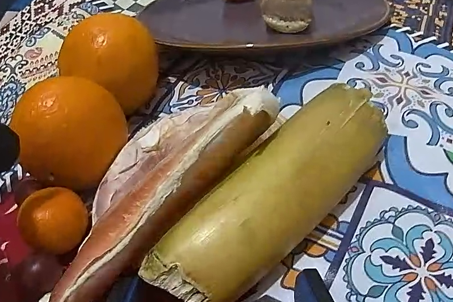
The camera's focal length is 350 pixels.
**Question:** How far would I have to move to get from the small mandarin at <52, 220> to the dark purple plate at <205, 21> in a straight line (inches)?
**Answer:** 7.7 inches

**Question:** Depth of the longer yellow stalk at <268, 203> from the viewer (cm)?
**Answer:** 11.4 centimetres

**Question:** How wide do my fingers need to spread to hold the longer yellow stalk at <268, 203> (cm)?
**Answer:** 3.3 centimetres

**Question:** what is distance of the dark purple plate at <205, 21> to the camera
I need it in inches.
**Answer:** 10.0 inches

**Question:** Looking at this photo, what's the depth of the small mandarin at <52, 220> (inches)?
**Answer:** 5.4 inches

